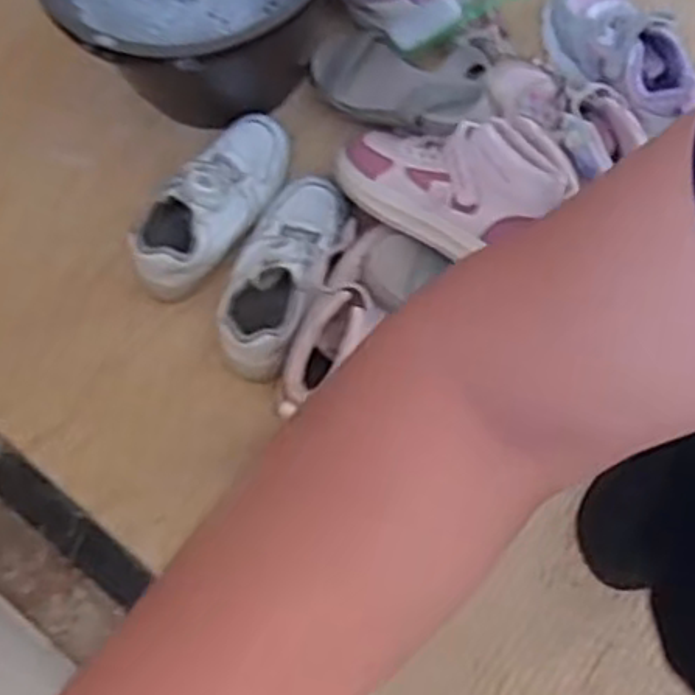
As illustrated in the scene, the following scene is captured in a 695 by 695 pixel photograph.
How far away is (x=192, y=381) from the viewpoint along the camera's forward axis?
0.915 metres

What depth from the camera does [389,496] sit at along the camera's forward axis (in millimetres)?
315

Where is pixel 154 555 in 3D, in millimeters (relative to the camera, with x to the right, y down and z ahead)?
(-168, 180, 874)

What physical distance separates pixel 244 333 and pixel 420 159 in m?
0.221

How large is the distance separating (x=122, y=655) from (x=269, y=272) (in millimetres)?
583

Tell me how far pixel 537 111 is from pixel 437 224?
0.525 ft

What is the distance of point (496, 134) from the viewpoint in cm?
82.8

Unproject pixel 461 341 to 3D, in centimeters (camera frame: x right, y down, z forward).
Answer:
(3.8, -0.2, 31.6)

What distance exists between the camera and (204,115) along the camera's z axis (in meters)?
0.981

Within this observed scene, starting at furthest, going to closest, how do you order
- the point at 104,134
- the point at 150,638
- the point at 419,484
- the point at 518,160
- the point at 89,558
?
the point at 104,134, the point at 89,558, the point at 518,160, the point at 419,484, the point at 150,638

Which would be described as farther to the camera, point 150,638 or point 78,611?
point 78,611

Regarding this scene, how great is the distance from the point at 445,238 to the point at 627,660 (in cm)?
38.8

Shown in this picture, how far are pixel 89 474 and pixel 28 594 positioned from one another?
0.370 feet

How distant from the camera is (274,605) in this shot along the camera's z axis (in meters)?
0.297

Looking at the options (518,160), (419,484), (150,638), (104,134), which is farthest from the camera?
(104,134)

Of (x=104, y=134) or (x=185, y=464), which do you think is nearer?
(x=185, y=464)

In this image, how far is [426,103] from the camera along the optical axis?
87.3 cm

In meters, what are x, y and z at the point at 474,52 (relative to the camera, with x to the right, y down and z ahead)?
(0.122, -0.283, 0.893)

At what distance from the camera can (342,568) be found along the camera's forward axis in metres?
0.306

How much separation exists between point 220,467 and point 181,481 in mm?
36

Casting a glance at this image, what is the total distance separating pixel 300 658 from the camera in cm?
29.6

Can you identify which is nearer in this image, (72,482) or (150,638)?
(150,638)

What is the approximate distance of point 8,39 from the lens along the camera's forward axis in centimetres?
103.7
